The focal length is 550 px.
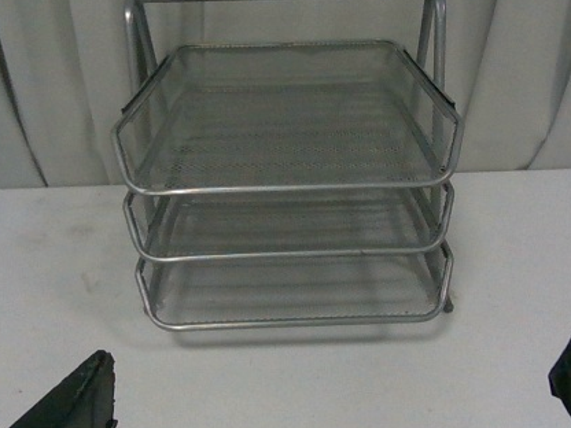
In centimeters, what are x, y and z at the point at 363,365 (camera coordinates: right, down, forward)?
(6.6, 12.9, 46.2)

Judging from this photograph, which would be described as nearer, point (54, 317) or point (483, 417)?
point (483, 417)

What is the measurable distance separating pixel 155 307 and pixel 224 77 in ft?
0.938

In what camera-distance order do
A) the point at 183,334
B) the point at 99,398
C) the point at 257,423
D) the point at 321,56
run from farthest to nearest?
the point at 321,56, the point at 183,334, the point at 257,423, the point at 99,398

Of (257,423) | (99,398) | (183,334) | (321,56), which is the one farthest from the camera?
(321,56)

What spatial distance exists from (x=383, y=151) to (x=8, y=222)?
47.4cm

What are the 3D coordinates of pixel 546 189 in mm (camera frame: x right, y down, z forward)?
(346, -31, 731)

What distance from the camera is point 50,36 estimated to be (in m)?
0.641

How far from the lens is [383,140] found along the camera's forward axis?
0.680m

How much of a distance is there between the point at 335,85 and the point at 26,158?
42.4cm

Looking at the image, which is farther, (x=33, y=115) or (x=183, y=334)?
(x=33, y=115)

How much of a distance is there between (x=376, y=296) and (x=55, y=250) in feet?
1.204

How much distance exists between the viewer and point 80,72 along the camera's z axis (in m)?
0.669

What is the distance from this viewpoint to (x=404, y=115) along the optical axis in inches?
23.31

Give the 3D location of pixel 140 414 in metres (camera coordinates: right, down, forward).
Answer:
(-0.112, 0.156, 0.415)

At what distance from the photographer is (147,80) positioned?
521mm

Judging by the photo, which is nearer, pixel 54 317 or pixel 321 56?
pixel 54 317

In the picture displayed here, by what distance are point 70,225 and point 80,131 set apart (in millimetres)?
132

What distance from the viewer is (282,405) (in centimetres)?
42.3

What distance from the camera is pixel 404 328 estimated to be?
504 mm

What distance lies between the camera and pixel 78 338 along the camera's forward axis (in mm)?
493

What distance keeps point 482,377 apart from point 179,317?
275mm

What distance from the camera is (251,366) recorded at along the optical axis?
46.1cm
